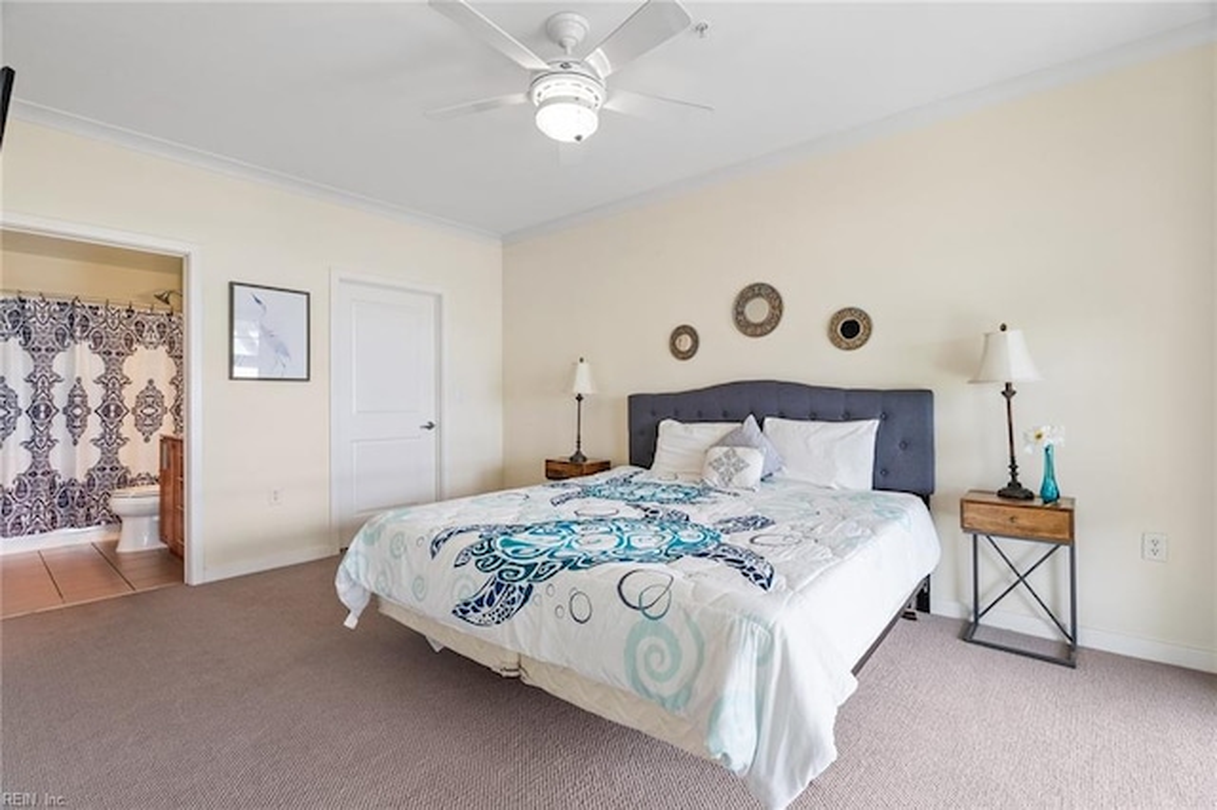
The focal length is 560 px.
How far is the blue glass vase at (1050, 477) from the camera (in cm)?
249.2
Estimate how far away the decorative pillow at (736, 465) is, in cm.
305.5
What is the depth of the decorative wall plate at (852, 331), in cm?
328.0
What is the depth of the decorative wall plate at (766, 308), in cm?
365.8
